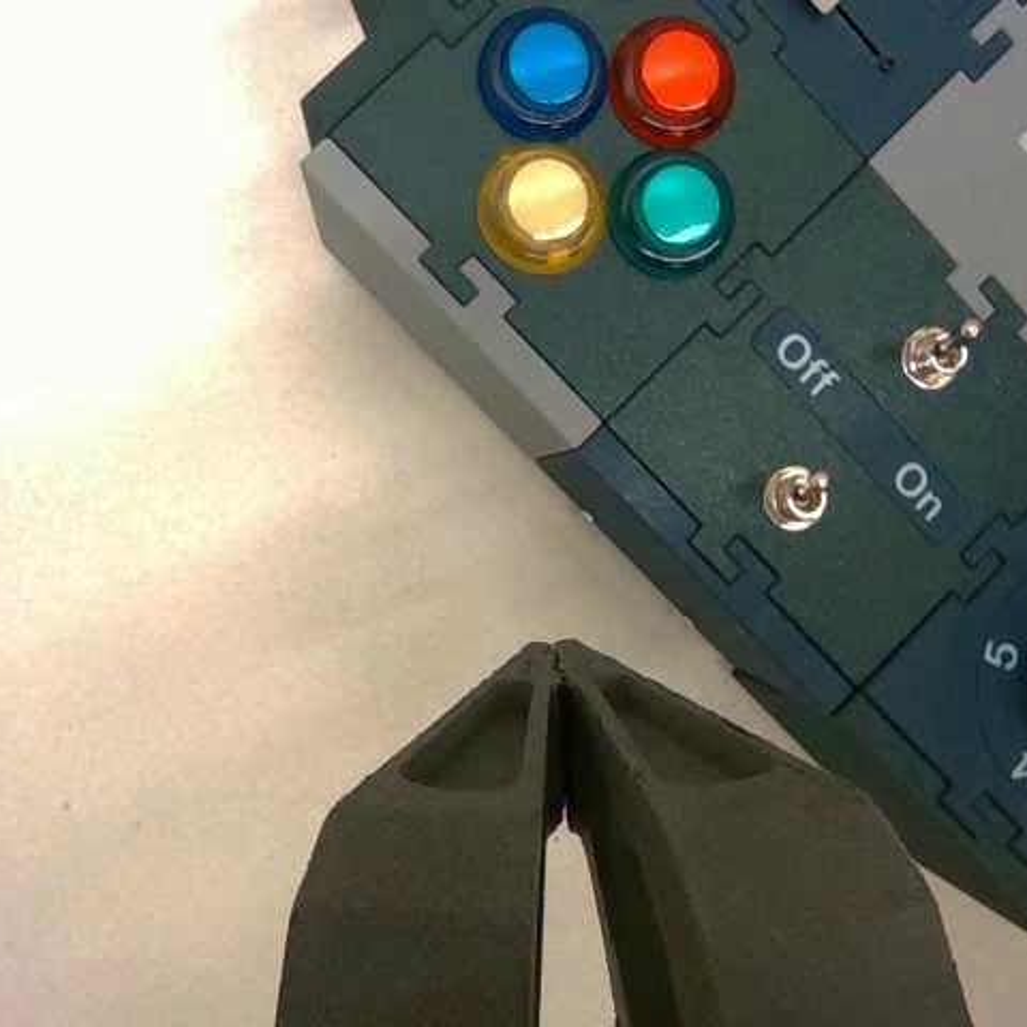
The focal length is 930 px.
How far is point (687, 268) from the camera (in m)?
0.24
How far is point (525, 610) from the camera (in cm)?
32.8
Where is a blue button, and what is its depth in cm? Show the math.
Position in the image: (550, 54)
Endpoints: (512, 83), (585, 46)
Apparent span = sqrt((585 - 512)^2 + (83 - 46)^2) = 82 px
Real span ≈ 2.1 cm
Distance from the camera = focal length * real span / apparent span = 930 * 2.1 / 82 = 23.8 cm
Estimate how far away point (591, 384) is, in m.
0.24
